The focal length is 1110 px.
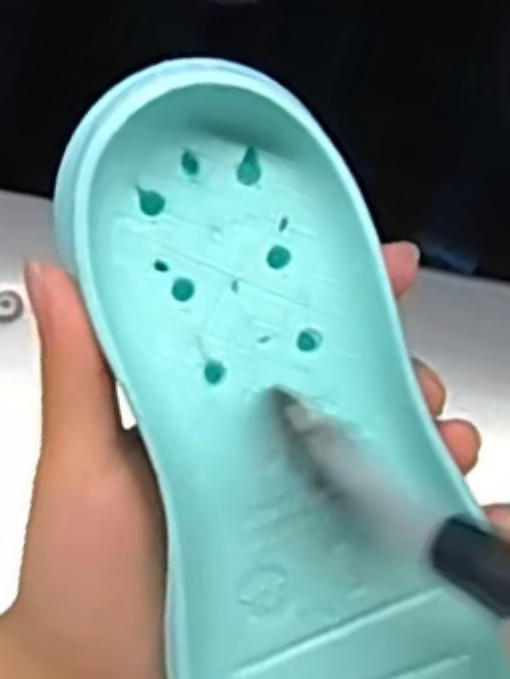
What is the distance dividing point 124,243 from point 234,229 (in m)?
0.026

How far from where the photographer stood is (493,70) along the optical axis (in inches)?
24.33

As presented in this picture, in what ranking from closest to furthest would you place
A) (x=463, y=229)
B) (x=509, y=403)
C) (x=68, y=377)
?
1. (x=68, y=377)
2. (x=509, y=403)
3. (x=463, y=229)

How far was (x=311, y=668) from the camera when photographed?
0.882 ft

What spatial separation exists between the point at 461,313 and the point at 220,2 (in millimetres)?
215

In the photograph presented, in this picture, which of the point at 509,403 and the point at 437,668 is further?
the point at 509,403

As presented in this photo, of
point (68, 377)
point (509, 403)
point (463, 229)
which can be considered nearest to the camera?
point (68, 377)

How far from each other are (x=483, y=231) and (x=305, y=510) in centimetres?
38.4

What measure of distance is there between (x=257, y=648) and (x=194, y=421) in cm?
5.7

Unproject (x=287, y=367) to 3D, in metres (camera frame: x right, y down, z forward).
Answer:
(0.008, 0.007, 0.266)

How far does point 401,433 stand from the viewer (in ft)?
0.846

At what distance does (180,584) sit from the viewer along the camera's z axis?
257 mm

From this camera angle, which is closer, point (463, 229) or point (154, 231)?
point (154, 231)

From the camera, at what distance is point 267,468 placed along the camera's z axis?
0.870 feet

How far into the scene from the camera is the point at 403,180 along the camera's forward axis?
0.627 meters

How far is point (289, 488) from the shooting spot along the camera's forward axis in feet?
0.877

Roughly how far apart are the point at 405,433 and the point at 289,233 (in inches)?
2.15

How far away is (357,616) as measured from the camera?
0.889 feet

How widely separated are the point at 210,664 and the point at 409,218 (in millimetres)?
405

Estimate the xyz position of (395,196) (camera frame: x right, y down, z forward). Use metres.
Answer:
(0.080, -0.081, 0.627)

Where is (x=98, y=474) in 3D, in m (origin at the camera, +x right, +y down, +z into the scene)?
(-0.036, 0.031, 0.255)

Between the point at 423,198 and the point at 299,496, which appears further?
the point at 423,198

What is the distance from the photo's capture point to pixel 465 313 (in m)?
0.559
